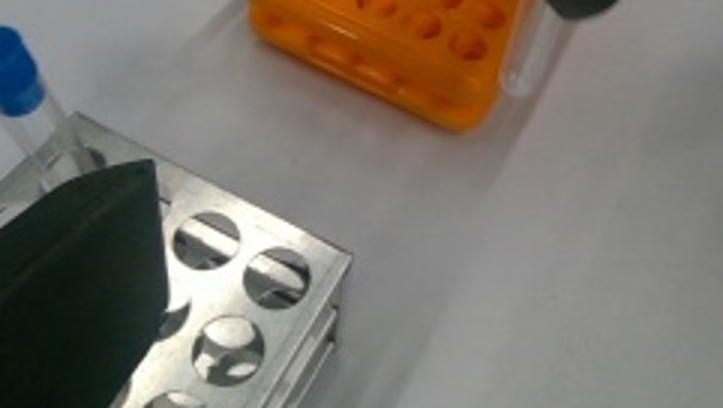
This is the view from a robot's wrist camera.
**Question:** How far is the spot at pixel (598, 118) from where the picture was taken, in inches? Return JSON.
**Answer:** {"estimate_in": 12.6}

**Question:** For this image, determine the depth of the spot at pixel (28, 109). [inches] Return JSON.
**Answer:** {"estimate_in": 6.8}

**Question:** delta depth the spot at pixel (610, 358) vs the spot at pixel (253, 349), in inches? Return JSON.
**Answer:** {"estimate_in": 3.3}

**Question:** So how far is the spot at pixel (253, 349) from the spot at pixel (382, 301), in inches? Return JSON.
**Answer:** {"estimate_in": 3.7}

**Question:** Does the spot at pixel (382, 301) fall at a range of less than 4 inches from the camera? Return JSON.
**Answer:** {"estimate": false}

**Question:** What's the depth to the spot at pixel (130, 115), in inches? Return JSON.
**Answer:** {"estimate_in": 11.8}

